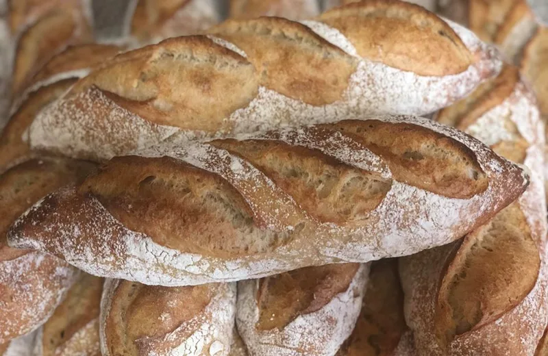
Before I do anything, I need to know how wide the sourdough loaf at (x=276, y=202) is.
=> about 0.078m
